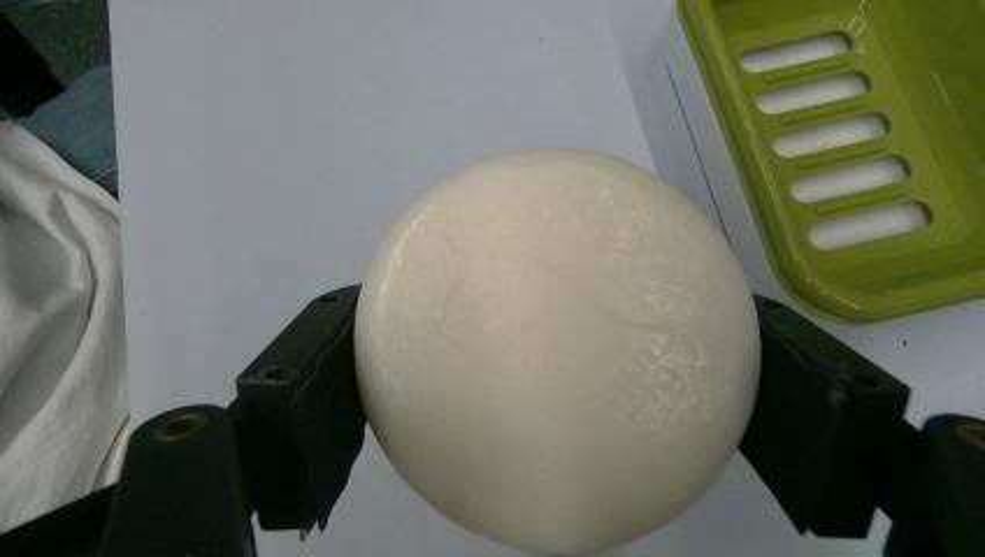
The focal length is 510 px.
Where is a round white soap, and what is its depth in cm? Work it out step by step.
Position in the image: (558, 333)
Edge pixels: (413, 206), (700, 493)
Apparent size = √((700 - 413)² + (493 - 206)²) = 406 px
Physical size ≈ 5.9 cm
Distance = focal length × physical size / apparent size = 510 × 5.9 / 406 = 7.4 cm
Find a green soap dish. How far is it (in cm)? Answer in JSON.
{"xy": [846, 77], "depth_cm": 18.2}
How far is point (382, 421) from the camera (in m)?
0.075
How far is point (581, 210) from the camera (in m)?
0.074
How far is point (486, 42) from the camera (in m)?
0.203
